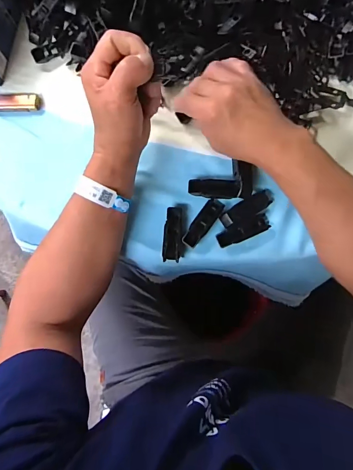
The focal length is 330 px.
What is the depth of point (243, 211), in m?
0.406
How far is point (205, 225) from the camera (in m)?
0.407
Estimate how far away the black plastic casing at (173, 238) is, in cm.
41.1
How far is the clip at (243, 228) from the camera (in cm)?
41.3
